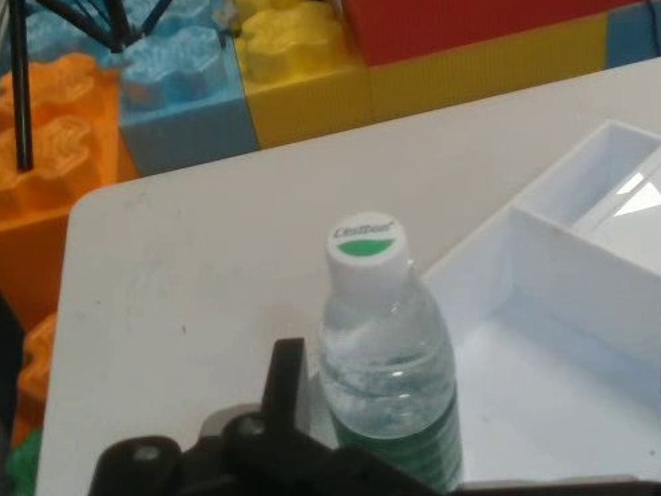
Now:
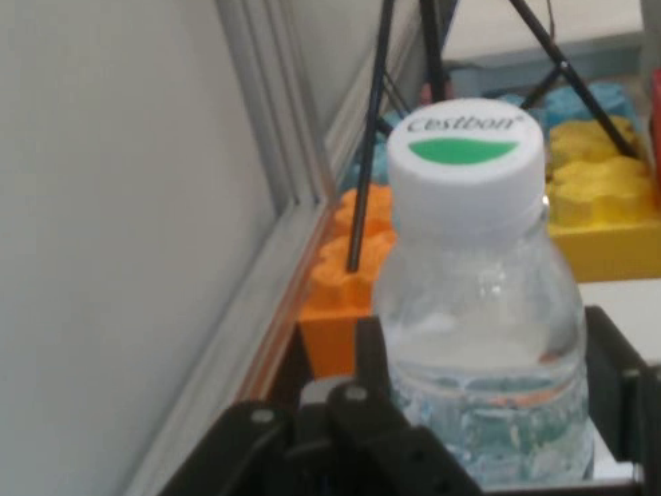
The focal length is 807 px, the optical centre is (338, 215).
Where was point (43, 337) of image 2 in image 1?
out of view
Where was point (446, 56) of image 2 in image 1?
out of view
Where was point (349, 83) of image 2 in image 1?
out of view
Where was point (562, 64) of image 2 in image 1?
out of view
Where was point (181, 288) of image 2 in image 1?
out of view
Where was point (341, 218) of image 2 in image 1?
[3, 107]
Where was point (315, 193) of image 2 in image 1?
out of view
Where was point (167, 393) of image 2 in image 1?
out of view
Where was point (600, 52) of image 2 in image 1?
out of view
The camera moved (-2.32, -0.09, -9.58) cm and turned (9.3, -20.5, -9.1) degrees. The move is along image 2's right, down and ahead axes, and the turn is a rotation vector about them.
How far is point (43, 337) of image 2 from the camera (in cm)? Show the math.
Same point in image 1: out of view, so can't triangulate
Estimated depth ≈ 62.7 cm
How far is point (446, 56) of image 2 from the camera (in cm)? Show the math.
Same point in image 1: out of view, so can't triangulate
Estimated depth ≈ 143.8 cm
